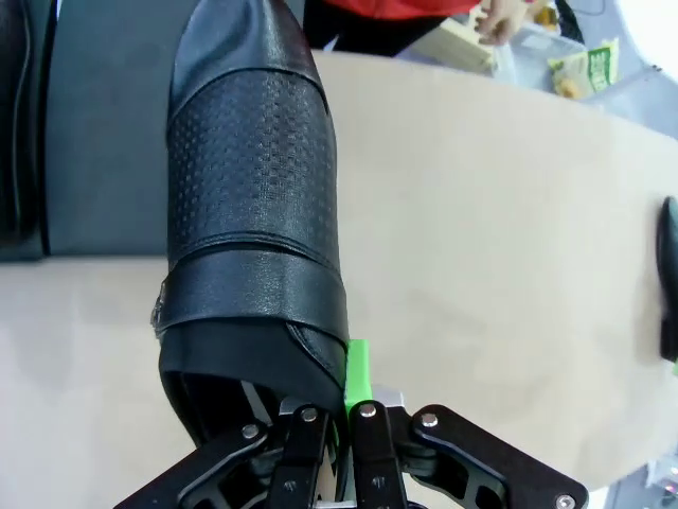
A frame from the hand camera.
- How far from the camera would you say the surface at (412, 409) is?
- 38.2 cm
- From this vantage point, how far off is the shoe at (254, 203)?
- 11.9 cm
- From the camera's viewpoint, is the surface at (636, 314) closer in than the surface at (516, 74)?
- yes
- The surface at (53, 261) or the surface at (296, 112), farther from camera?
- the surface at (53, 261)
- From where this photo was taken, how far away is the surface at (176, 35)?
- 24.1 cm
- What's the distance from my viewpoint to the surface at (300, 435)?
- 9.6 cm
